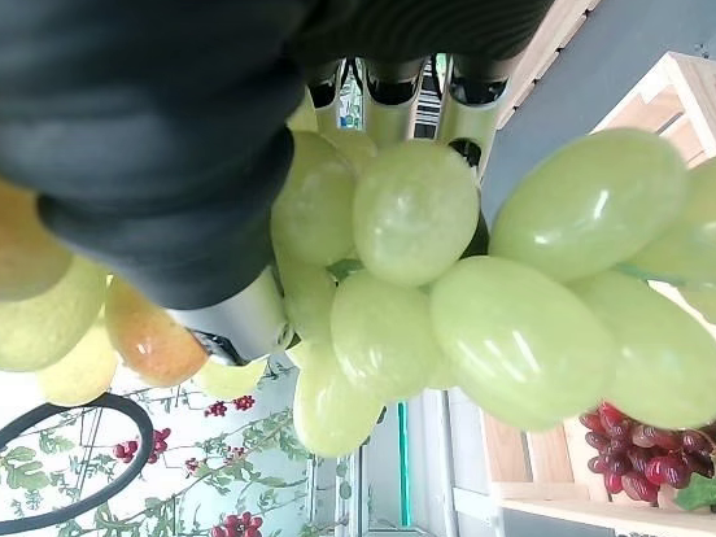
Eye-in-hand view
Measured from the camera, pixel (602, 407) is 382 millimeters away.
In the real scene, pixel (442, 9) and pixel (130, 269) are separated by 65 millimeters, point to point.
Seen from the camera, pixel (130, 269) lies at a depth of 60 millimeters.
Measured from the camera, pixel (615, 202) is 77 millimeters away.
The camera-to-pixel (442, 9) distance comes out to 69 millimeters.
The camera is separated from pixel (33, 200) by 69 millimeters.
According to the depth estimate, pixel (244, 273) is 70 millimeters from the camera.
